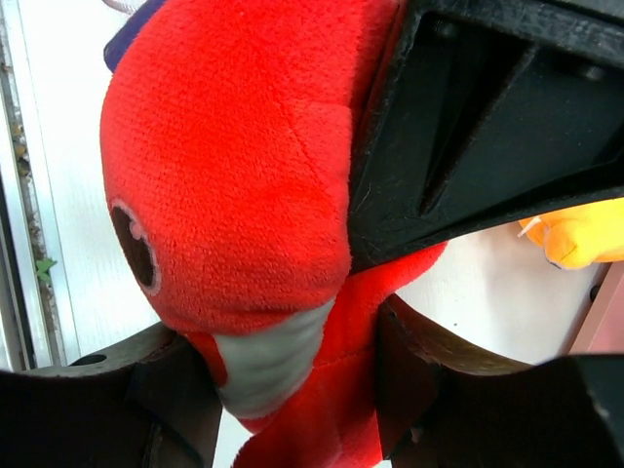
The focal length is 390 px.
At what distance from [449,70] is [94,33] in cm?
28.0

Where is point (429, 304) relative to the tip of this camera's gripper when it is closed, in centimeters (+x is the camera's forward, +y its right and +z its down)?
(18.2, 10.5, 3.9)

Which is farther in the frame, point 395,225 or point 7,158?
point 7,158

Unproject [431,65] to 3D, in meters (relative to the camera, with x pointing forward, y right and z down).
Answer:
(0.077, 0.024, -0.035)

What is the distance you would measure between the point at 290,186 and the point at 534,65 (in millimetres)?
54

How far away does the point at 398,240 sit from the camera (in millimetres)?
108

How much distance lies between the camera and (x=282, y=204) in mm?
79

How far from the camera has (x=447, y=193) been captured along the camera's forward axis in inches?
3.82

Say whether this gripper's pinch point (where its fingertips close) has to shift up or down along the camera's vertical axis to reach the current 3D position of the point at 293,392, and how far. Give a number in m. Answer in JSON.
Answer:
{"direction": "down", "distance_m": 0.021}

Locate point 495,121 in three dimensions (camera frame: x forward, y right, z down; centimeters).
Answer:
(8.2, 3.9, -2.5)

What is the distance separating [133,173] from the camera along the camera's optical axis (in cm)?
8.0

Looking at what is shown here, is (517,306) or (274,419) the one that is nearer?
(274,419)

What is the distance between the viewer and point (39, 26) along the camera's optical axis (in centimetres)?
25.6

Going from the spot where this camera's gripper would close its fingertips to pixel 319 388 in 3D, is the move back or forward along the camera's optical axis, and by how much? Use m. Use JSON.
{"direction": "back", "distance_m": 0.047}

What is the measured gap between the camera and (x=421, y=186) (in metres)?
0.10

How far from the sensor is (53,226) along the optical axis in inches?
10.33

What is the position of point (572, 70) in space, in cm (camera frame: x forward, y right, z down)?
(7.4, 5.0, -3.2)

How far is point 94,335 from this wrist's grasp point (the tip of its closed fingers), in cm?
20.0

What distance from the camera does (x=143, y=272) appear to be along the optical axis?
0.09 meters

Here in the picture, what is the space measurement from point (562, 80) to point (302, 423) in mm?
99

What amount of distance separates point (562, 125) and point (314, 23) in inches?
2.23

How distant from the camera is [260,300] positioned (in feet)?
0.25

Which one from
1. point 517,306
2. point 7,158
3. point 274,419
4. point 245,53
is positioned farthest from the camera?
point 517,306

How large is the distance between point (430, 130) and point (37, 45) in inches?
11.46

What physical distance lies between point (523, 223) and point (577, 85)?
0.835ft

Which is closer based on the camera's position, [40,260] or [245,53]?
[245,53]

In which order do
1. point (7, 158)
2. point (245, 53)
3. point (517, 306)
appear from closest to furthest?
point (245, 53), point (7, 158), point (517, 306)
